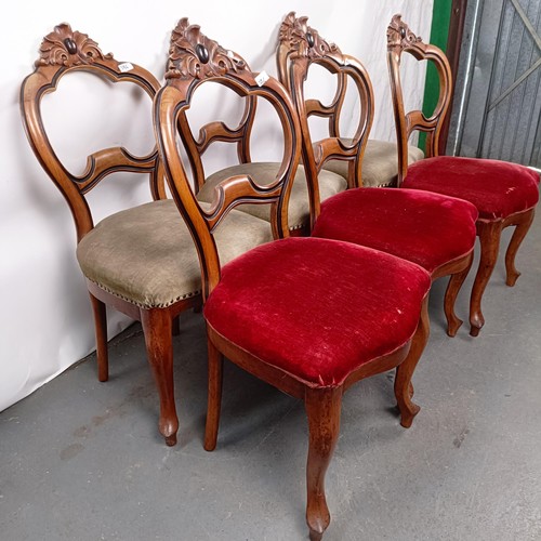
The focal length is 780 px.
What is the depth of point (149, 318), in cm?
186.8
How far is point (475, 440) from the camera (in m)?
2.055
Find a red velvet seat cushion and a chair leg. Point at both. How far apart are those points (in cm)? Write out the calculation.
Red velvet seat cushion: pixel (316, 305), depth ≈ 169.6 cm
Chair leg: pixel (161, 367), depth ≈ 191.6 cm
Offset across the image ≈ 40.3 cm
Depth offset = 191.6 - 169.6 = 22.0 cm
Distance = √(offset across the image² + depth offset²) = √(40.3² + 22.0²) = 45.9 cm
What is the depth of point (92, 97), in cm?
218.2
